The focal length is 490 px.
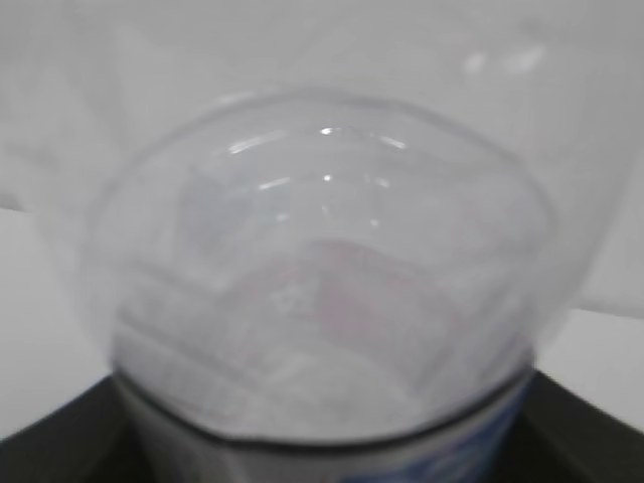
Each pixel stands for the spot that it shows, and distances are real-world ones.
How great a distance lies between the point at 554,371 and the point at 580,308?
0.334 feet

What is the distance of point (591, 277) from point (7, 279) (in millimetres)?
464

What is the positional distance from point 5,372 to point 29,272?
0.101 metres

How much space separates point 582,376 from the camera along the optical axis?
35.3 centimetres

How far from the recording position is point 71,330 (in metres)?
0.347

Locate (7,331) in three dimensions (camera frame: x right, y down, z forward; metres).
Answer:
(-0.217, 0.074, 0.341)

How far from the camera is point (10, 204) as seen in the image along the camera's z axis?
1.504 feet

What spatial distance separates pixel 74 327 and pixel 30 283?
6.5 centimetres

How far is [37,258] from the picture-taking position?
40.7 cm

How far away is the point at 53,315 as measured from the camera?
1.173ft

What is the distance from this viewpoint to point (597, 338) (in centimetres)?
38.8

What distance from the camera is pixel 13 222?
443mm

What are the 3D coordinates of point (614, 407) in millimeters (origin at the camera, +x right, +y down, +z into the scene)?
(194, 123, 333)

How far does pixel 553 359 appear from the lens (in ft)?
1.196

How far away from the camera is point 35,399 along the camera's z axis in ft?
0.981

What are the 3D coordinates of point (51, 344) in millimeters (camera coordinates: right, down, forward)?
(-183, 82, 335)

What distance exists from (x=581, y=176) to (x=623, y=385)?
15.1 centimetres
